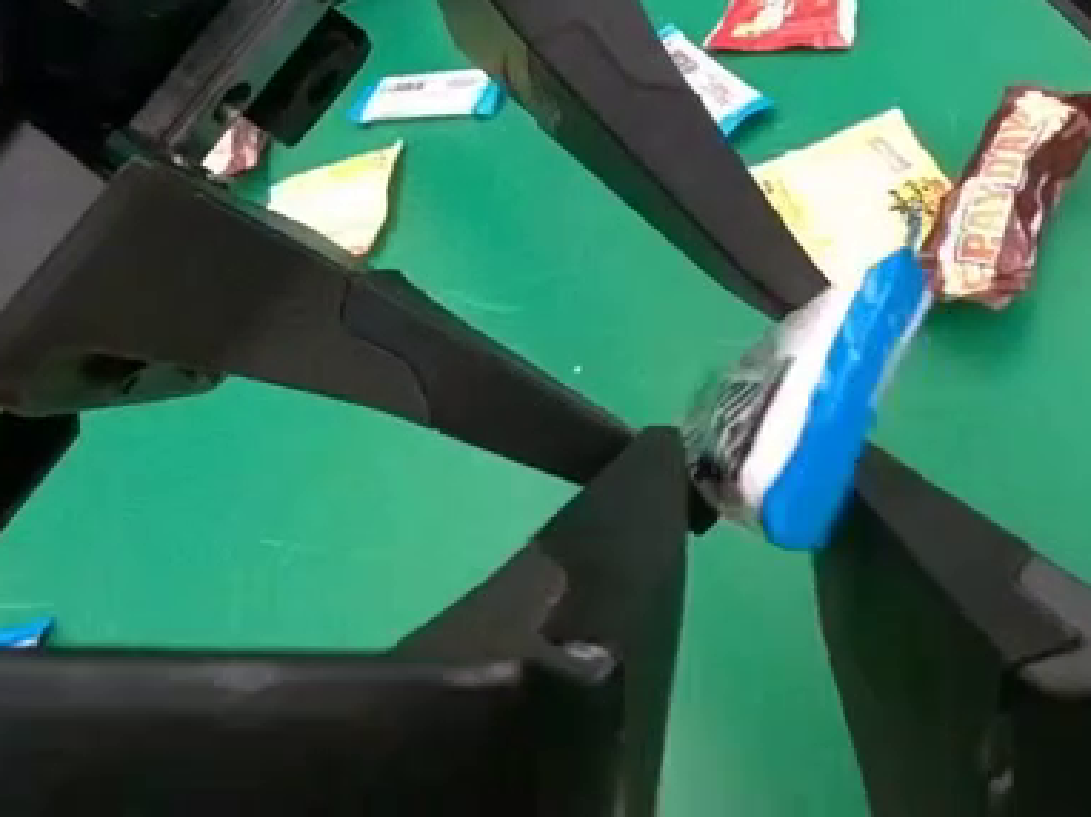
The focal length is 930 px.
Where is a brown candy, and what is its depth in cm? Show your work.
Location: (978, 255)
Endpoints: (965, 171), (1050, 211)
Span in pixels = sqrt((1050 - 965)**2 + (211 - 171)**2) = 94 px
Actual span ~ 3.1 cm
Depth = focal length * actual span / span in pixels = 930 * 3.1 / 94 = 30.7 cm
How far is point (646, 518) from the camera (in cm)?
7.9
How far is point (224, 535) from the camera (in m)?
0.363
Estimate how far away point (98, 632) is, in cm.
35.5
